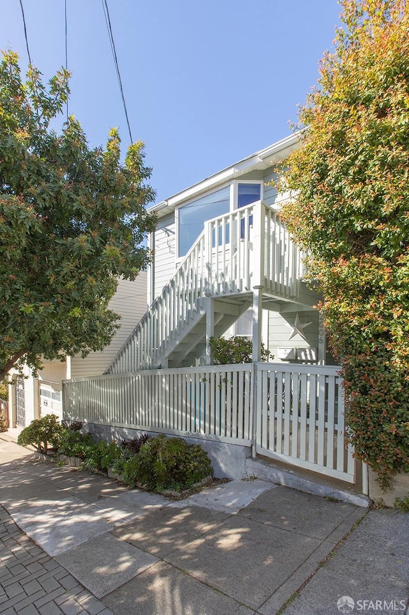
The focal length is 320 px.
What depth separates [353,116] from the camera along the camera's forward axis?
311 cm

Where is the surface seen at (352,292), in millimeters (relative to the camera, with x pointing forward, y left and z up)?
(3135, -1451, 147)

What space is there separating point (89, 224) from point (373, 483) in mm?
4529

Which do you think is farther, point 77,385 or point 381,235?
point 77,385

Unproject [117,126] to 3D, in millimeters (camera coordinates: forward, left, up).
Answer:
(5172, 1401, 2922)

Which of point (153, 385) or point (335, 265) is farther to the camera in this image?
point (153, 385)

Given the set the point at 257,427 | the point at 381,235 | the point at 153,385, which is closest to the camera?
the point at 381,235

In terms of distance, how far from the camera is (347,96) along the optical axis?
10.5 ft

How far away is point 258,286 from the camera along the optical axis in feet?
15.6

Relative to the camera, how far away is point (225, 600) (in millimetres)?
2178

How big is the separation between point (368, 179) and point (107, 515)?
465 cm

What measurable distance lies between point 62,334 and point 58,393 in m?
6.54

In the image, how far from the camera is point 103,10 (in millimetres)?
5395

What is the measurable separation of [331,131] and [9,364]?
18.7 ft

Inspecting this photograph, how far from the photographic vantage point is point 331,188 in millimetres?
3264

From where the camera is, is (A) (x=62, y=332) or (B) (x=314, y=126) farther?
(A) (x=62, y=332)

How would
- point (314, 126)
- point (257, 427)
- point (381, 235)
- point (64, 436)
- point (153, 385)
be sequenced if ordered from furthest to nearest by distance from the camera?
point (64, 436)
point (153, 385)
point (257, 427)
point (314, 126)
point (381, 235)

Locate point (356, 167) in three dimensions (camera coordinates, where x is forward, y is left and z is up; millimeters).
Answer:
(3039, -1449, 1334)

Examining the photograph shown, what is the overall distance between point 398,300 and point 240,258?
258 centimetres

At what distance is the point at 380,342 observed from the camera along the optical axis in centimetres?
297

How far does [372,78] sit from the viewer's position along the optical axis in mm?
2994

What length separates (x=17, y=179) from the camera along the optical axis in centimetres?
380

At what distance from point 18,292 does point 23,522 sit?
9.28ft
